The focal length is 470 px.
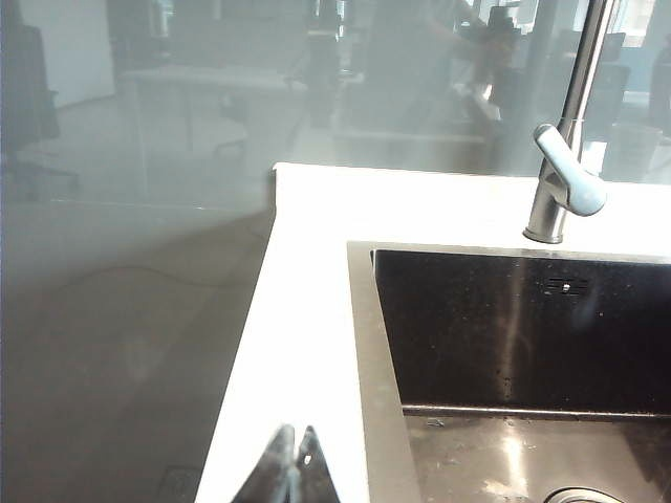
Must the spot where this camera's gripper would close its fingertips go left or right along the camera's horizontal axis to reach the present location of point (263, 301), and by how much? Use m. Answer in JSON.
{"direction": "left", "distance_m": 0.058}

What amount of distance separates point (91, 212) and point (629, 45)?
70.7cm

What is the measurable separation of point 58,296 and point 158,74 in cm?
34.2

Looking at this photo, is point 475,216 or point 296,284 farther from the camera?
point 475,216

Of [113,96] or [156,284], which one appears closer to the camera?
[113,96]

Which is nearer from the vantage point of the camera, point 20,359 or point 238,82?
point 238,82

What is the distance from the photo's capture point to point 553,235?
22.29 inches

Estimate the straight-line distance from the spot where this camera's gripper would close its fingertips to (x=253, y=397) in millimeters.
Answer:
199

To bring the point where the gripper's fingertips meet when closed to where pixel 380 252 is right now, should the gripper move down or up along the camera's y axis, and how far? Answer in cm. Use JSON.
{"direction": "up", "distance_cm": 3.9}

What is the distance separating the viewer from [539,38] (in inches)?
22.63

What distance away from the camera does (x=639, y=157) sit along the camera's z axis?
63.2 centimetres

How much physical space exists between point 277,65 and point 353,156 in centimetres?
14.4

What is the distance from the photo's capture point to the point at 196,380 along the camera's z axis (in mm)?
733

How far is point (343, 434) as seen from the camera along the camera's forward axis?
25.9cm

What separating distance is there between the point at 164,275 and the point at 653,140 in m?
0.680

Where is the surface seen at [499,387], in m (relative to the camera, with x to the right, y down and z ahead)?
(0.186, 0.161, 0.571)

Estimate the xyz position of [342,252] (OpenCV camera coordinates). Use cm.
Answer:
(-0.2, -0.1, 50.3)

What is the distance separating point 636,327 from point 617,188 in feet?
0.643

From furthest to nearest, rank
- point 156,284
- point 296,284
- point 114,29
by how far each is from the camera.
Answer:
point 156,284
point 114,29
point 296,284

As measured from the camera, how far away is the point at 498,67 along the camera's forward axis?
58.6 centimetres

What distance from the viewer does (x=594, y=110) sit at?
60.7cm

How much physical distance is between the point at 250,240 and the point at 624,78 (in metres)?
0.520

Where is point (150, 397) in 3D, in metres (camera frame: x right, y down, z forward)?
(-0.300, 0.225, 0.741)

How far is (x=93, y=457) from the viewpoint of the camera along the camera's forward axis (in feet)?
2.555

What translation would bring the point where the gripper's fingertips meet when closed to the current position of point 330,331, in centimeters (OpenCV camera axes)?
(-0.1, 2.1, 25.9)

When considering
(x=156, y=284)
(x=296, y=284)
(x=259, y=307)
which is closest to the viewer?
(x=259, y=307)

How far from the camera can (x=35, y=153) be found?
59.9 cm
